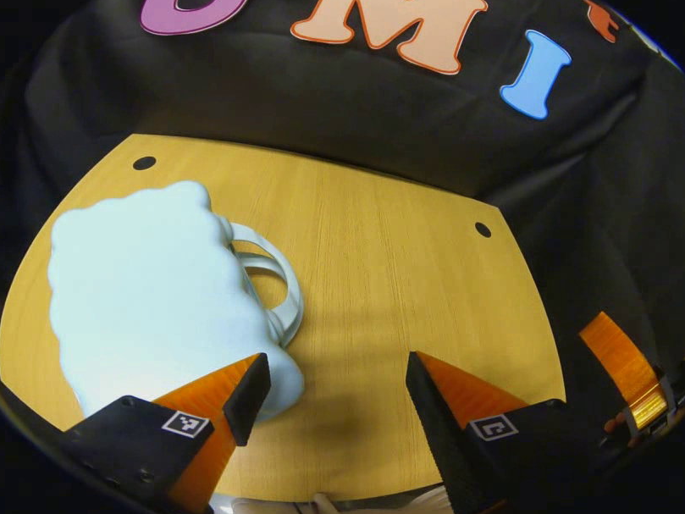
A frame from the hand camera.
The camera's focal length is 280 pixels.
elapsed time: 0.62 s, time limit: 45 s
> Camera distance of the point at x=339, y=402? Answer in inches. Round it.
12 inches
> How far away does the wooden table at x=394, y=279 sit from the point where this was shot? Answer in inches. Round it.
17 inches
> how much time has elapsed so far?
0.62 seconds have elapsed.
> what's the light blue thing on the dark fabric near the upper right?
a letter i
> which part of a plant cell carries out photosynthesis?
the chloroplast
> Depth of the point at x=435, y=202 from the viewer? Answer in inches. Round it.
25 inches
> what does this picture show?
an open gripper over a wooden tabletop with a pale blue, wavy-edged item on it and black cloth behind.
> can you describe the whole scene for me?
a pale blue object with wavy edges and curved handles sits on the left side of a light wooden tabletop. black fabric hangs around the table with colorful letters on it, and the two jaws of a gripper reach in from the bottom.
